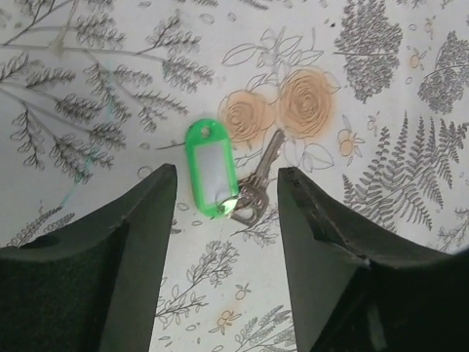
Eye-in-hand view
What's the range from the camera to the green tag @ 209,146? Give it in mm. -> Maybe 181 millimetres.
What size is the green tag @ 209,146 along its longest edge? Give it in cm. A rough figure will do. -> It comes to about 5 centimetres.
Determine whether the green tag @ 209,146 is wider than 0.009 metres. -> Yes
